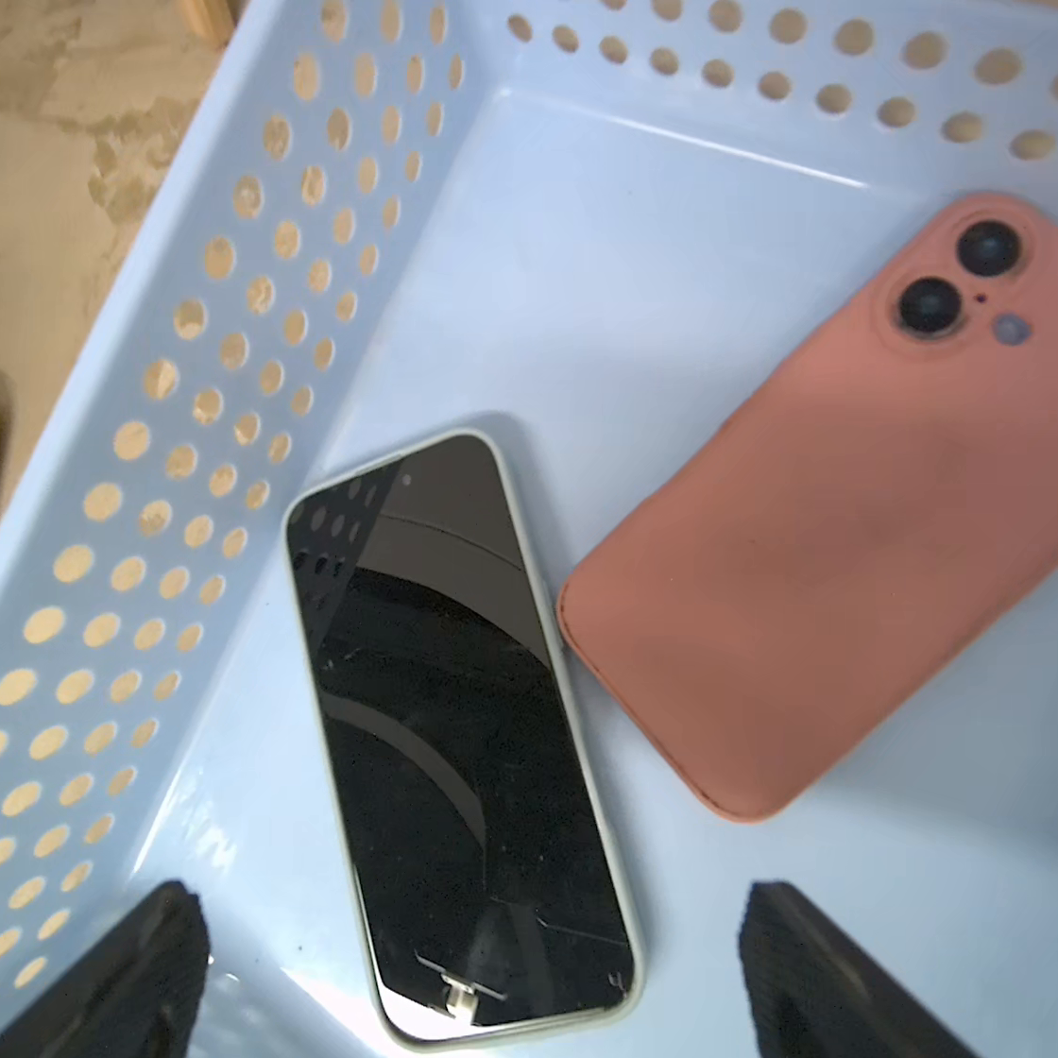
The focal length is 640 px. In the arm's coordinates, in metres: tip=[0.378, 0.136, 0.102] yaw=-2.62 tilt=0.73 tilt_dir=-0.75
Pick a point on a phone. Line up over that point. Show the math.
Phone: pixel (498, 930)
Spot straight below the gripper: (548, 837)
Error right in the picture: about -0.014 m
Error up in the picture: about -0.022 m
Picture right, in the arm's axes = (cos(yaw), sin(yaw)) = (cos(-2.62), sin(-2.62)) = (-0.867, -0.498)
Picture up, in the arm's axes = (-sin(yaw), cos(yaw)) = (0.498, -0.867)
Move = error right * picture right + error up * picture up = -0.014 * (-0.867, -0.498) + (-0.022) * (0.498, -0.867) = (0.001, 0.026) m
New position = tip + move = (0.378, 0.136) + (0.001, 0.026) = (0.379, 0.162) m
Length of the move = sqrt(0.001^2 + 0.026^2) = 0.026 m
Lined up to begin with (within 0.02 m)? 0.026 >= 0.02, so no
